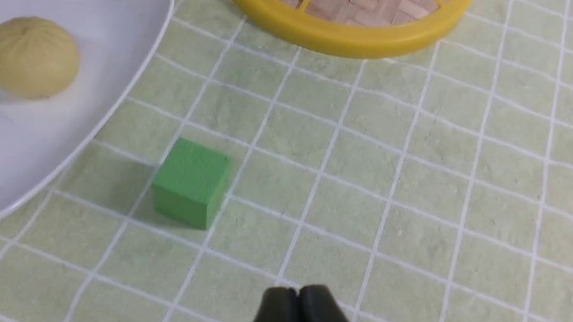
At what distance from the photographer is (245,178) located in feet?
1.218

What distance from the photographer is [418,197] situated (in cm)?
38.5

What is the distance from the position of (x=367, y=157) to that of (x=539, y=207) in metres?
0.121

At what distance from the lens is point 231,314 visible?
32.1 centimetres

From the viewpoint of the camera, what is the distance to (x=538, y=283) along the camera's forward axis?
0.364 metres

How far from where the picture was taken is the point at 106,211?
0.342 meters

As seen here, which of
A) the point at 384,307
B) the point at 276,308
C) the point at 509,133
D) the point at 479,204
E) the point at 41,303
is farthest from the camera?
the point at 509,133

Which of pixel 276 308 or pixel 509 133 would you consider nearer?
pixel 276 308

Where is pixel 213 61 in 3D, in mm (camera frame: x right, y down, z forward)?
(-53, -72, 419)

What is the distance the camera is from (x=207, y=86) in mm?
406

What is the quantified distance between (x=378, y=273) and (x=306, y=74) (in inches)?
6.29

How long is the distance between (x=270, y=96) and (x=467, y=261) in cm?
17.2

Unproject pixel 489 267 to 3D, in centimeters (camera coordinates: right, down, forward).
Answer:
(12.7, 6.7, 36.5)

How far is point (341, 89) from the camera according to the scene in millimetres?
425

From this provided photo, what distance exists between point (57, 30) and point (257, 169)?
151mm

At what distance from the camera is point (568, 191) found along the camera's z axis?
408mm

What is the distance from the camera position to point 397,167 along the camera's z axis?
0.396 meters

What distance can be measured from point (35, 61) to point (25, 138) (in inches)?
1.90

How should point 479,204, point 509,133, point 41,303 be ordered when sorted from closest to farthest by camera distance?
point 41,303 → point 479,204 → point 509,133

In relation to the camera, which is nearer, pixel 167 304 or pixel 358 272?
pixel 167 304

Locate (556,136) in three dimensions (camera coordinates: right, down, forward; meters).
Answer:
(0.200, -0.018, 0.436)

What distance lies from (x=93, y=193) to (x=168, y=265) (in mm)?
66

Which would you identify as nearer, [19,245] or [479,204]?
[19,245]
